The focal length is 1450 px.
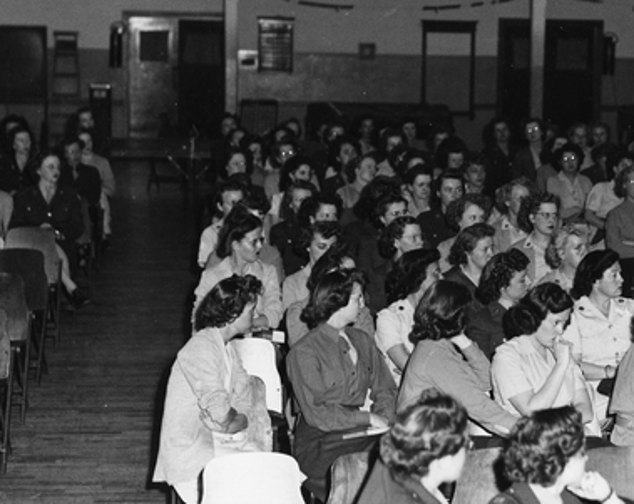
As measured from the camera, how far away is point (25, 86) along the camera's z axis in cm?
2107

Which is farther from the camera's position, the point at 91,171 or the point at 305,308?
the point at 91,171

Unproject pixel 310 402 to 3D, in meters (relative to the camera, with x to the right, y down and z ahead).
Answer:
(-0.02, 0.58, 5.66)

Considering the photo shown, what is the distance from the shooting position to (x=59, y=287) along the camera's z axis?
10.2 metres

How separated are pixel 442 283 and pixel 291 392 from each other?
1.08 m

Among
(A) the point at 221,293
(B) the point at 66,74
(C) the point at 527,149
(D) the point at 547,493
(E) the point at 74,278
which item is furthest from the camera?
(B) the point at 66,74

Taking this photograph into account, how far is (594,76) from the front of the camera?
21157 mm

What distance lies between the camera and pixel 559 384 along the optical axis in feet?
18.1

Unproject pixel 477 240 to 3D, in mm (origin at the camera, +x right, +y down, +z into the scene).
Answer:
(780, -56, 7038)

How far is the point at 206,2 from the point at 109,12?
141cm

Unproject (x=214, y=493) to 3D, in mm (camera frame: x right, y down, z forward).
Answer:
(-327, 775, 4771)

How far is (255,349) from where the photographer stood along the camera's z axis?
626cm

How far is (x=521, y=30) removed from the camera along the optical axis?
840 inches

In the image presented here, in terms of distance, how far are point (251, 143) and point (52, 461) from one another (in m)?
5.91

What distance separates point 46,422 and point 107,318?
278 centimetres

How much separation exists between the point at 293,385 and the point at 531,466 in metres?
1.97

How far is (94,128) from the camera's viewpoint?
16.2 m

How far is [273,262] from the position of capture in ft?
26.2

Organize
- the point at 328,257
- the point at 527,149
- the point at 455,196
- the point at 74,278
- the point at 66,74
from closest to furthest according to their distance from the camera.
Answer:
the point at 328,257 < the point at 455,196 < the point at 74,278 < the point at 527,149 < the point at 66,74

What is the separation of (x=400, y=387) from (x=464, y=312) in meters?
0.38

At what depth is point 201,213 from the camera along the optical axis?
1347 cm

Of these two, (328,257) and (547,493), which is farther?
(328,257)

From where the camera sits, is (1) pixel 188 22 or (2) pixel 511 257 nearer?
(2) pixel 511 257
